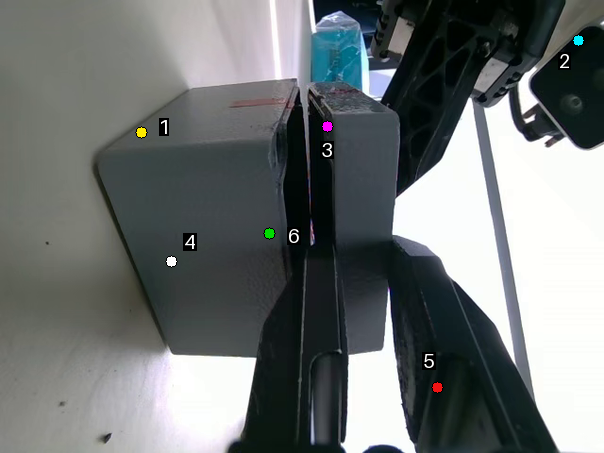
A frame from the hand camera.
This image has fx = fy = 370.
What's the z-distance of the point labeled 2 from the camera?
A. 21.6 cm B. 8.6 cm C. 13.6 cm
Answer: C
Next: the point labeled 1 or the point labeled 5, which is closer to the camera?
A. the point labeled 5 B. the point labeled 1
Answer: A
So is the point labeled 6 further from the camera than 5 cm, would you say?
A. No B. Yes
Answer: B
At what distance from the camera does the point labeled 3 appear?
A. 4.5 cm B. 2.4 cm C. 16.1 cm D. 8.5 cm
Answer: D
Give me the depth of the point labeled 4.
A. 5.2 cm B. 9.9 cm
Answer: B
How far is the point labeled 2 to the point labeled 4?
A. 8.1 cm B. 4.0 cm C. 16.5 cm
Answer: C
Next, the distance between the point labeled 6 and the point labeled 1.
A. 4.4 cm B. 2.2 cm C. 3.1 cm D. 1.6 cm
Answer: A
